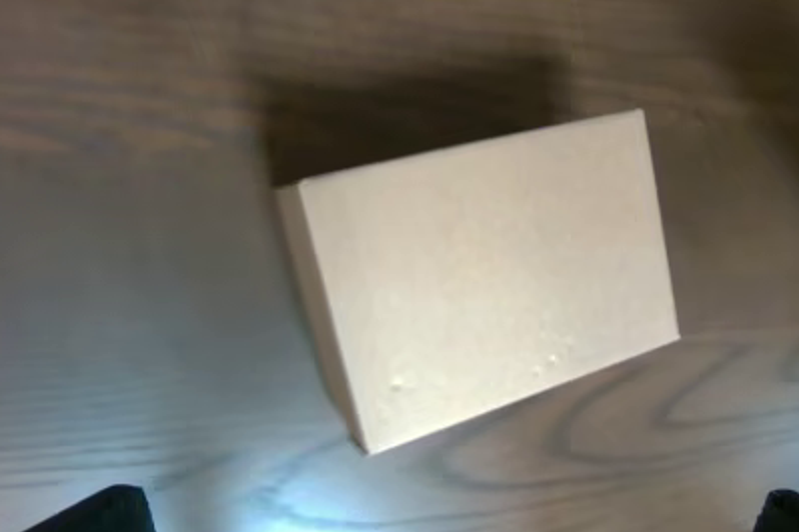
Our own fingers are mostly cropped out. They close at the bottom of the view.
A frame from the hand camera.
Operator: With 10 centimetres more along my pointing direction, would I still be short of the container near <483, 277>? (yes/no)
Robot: Yes
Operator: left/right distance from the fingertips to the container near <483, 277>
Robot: 1.9 centimetres to the right
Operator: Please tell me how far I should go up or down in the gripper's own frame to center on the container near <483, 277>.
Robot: 6.4 centimetres down
